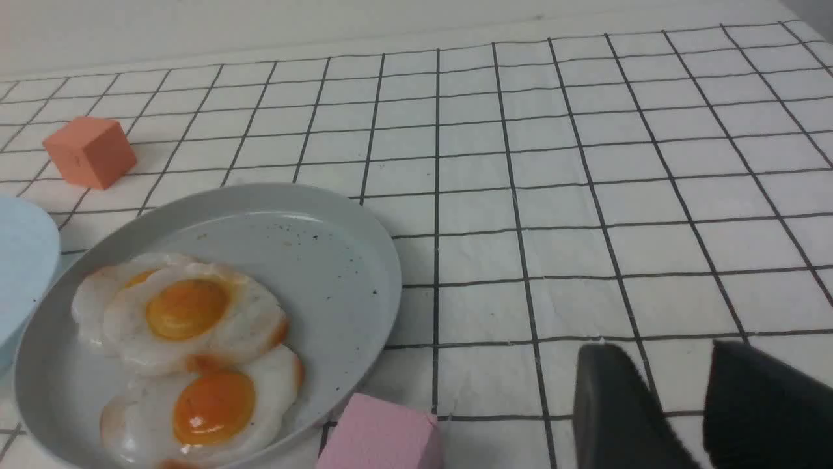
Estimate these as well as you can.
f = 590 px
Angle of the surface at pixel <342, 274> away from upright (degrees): 89 deg
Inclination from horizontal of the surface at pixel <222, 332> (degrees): 1 deg
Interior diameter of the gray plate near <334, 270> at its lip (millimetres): 174 millimetres
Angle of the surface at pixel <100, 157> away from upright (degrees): 0 deg
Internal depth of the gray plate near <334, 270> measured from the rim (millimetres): 16 millimetres
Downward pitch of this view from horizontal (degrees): 42 deg
